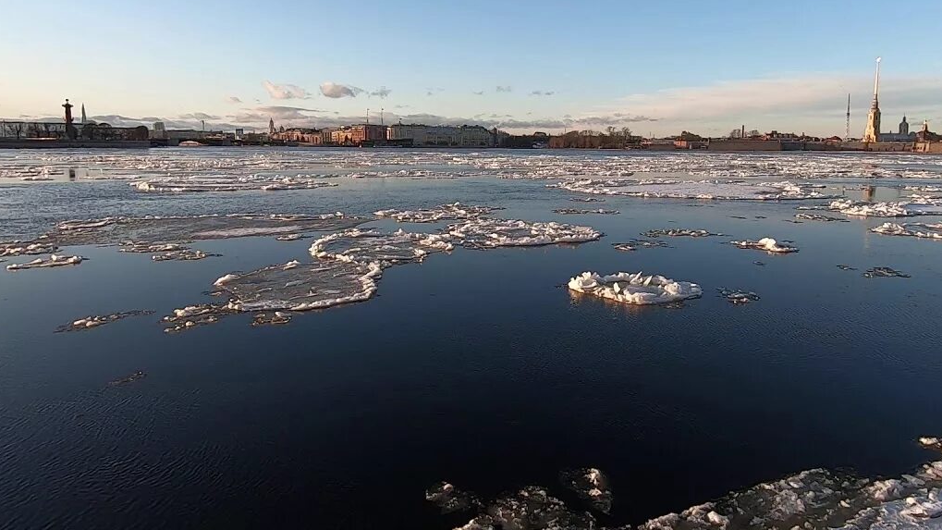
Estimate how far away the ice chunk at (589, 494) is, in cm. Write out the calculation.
Edge pixels: (562, 472), (609, 513)
Physical size ≈ 34.6 cm
Size in the image = √((609 − 562)² + (513 − 472)²) = 62 px
Focal length ≈ 620 px
Depth = focal length × physical size ÷ size in the image = 620 × 34.6 ÷ 62 = 346.0 cm
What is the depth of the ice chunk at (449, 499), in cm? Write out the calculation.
Edge pixels: (429, 489), (473, 510)
Physical size ≈ 26.4 cm
Size in the image = √((473 − 429)² + (510 − 489)²) = 49 px
Depth = focal length × physical size ÷ size in the image = 620 × 26.4 ÷ 49 = 334.0 cm
